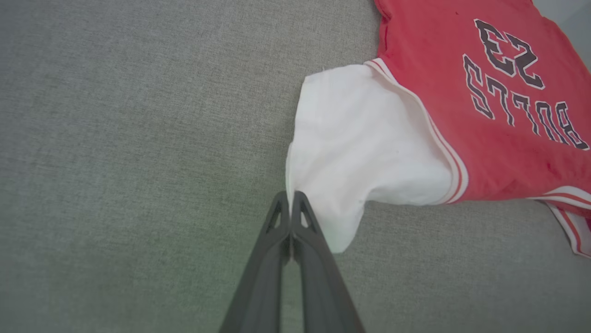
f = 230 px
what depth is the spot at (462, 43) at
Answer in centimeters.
It's 22 centimeters away.

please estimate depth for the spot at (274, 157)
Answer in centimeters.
About 15 centimeters from the camera.

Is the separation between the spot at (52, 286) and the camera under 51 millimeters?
no

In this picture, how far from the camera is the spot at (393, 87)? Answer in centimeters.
That's 16 centimeters.

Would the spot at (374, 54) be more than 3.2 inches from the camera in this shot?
yes

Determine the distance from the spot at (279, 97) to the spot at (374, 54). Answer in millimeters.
Just about 96 millimeters.

